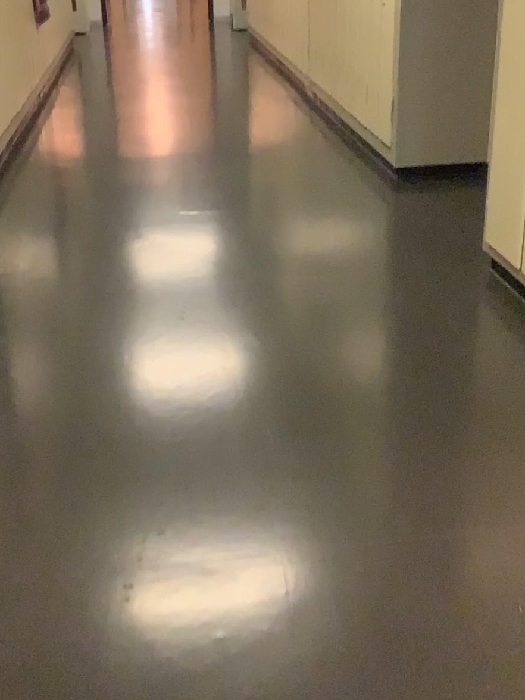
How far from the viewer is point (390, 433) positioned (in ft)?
9.16

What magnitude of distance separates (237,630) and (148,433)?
2.99ft

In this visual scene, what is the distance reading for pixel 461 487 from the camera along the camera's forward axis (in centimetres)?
252

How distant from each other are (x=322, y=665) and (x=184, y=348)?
1627 millimetres

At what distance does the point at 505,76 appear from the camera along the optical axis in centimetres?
347

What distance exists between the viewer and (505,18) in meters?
3.42

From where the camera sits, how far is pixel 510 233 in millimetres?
3616

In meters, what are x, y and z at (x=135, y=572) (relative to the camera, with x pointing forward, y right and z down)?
(2.23, -0.30, 0.52)

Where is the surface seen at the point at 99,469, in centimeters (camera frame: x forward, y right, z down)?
(265, -45, 33)

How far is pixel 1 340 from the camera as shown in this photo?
3482mm

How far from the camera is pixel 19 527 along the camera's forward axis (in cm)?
240

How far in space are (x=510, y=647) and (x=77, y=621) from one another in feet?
2.99

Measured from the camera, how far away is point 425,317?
11.8ft

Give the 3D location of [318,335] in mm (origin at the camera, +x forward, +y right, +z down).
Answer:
(3461, 204, -54)

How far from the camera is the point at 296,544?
2.31 m
